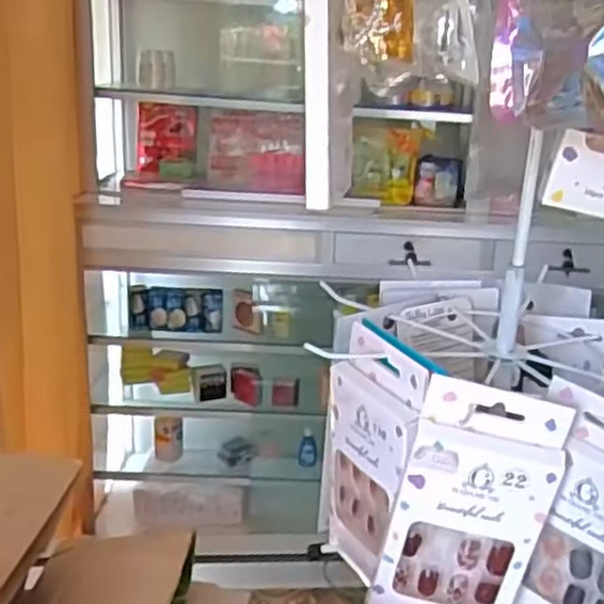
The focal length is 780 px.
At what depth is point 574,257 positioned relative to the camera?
176.6cm

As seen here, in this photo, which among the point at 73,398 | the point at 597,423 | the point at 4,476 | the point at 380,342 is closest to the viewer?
the point at 597,423

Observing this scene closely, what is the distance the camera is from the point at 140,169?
210.6 cm

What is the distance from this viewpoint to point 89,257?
1.82 meters

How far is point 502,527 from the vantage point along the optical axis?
0.36m

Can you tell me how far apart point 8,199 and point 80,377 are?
0.52m

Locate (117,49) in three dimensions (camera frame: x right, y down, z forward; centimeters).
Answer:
(-47.5, -65.5, 207.8)

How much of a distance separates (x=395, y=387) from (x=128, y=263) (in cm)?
155.0

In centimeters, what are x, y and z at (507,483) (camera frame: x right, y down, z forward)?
(9.4, 8.3, 35.2)

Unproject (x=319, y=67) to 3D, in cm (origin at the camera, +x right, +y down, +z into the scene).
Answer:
(0.9, -10.8, 36.4)

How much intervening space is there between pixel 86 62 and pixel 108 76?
0.754 feet

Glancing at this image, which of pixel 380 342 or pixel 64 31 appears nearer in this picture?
pixel 380 342

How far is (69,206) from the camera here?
1.62m

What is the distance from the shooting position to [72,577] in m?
0.51

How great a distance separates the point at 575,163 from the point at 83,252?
1.60m

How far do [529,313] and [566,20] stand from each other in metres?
0.24

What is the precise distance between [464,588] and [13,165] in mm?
1192

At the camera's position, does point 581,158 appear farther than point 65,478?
No

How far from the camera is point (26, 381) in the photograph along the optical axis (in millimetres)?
1524

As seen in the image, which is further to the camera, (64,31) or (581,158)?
(64,31)

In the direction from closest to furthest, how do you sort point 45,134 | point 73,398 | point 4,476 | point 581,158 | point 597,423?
point 581,158 → point 597,423 → point 4,476 → point 45,134 → point 73,398

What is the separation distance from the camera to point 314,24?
0.36 m

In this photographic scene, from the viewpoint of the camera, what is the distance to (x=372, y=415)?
395 mm
